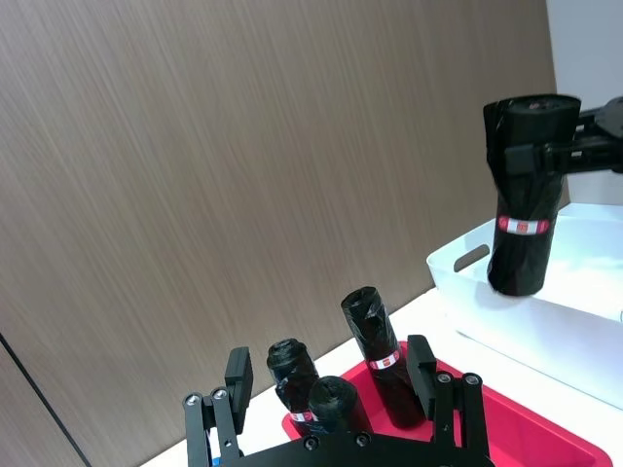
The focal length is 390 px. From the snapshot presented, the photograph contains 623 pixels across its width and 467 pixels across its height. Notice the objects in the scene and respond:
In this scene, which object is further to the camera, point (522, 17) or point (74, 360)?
point (522, 17)

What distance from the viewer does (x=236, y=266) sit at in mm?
536

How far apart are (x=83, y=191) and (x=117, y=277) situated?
0.111 meters

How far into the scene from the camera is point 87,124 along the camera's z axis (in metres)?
0.440

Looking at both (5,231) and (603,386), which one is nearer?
(603,386)

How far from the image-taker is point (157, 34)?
45.9cm

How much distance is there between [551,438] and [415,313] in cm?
34.0

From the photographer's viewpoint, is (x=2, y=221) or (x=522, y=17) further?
(x=522, y=17)

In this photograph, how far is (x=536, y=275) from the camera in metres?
0.330

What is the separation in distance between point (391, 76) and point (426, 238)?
0.280 metres

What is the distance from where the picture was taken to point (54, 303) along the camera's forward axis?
0.447m

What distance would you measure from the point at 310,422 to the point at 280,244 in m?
0.256

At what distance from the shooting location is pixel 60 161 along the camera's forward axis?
43.4cm

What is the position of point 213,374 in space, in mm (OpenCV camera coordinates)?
(-140, 206, 540)

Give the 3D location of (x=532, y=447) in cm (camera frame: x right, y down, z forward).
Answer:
(18.9, 18.8, 32.7)

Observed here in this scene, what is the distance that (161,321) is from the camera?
1.644 ft

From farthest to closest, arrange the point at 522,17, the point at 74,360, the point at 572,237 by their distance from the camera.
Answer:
the point at 522,17 → the point at 572,237 → the point at 74,360

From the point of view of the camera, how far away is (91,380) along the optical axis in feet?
1.552

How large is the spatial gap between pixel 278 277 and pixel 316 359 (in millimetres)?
155

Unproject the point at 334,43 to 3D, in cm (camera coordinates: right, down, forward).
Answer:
(3.1, -27.0, 55.6)

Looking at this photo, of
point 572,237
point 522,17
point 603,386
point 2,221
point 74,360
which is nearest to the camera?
point 603,386

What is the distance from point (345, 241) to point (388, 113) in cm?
21.7

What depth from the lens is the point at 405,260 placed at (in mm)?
665
